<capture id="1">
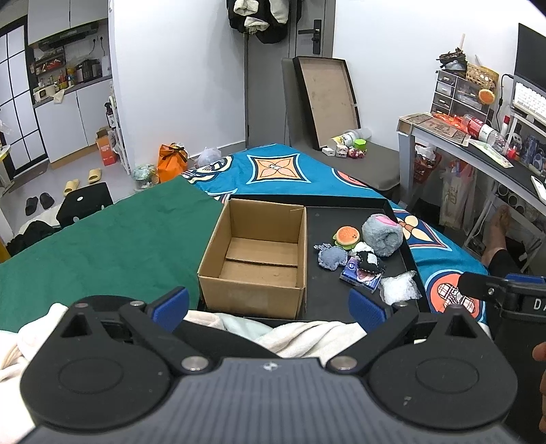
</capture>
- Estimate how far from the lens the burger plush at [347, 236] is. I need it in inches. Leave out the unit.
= 20.6
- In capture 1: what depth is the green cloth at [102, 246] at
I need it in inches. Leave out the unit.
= 21.3
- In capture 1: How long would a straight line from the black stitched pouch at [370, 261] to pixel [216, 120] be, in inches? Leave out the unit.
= 65.6
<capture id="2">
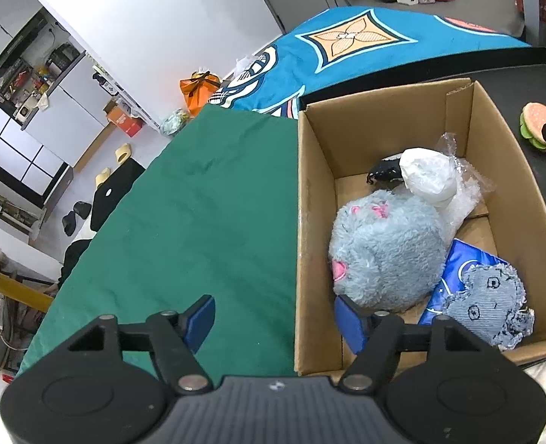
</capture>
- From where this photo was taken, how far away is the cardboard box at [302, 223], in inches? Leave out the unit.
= 6.6
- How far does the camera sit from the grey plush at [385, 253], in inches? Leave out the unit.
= 6.3
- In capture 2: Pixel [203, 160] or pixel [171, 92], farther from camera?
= pixel [171, 92]
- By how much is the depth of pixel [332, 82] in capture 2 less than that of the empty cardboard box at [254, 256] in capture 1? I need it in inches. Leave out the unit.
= 4.5
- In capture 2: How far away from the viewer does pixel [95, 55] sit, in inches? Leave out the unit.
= 39.2
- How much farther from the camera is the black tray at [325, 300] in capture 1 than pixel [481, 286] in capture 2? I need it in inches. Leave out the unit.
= 11.9
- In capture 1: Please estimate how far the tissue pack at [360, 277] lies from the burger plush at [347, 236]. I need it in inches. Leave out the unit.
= 4.1
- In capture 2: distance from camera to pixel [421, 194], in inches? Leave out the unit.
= 6.7
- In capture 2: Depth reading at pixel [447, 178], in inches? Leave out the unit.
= 6.1
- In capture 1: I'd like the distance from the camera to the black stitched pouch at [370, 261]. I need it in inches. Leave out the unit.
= 17.8
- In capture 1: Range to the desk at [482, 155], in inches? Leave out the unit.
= 17.9
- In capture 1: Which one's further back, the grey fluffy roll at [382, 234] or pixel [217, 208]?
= pixel [217, 208]
